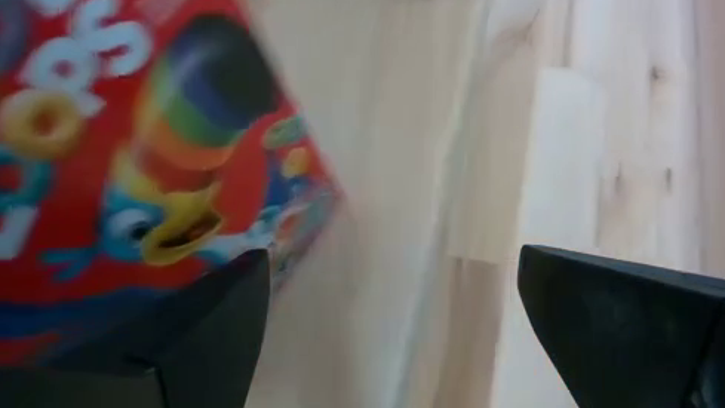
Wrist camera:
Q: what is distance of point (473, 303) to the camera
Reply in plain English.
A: Roughly 278 millimetres.
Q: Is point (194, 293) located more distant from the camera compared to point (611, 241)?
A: no
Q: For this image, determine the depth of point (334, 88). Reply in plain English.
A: 173 millimetres.
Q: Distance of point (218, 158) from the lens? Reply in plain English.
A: It's about 97 millimetres away.
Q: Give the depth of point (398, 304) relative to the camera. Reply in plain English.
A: Close to 136 millimetres.
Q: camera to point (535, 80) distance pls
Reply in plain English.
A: Roughly 334 millimetres.
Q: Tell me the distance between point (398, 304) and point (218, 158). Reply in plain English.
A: Roughly 67 millimetres in a straight line.
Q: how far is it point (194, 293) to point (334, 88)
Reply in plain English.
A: Around 109 millimetres, point to point.
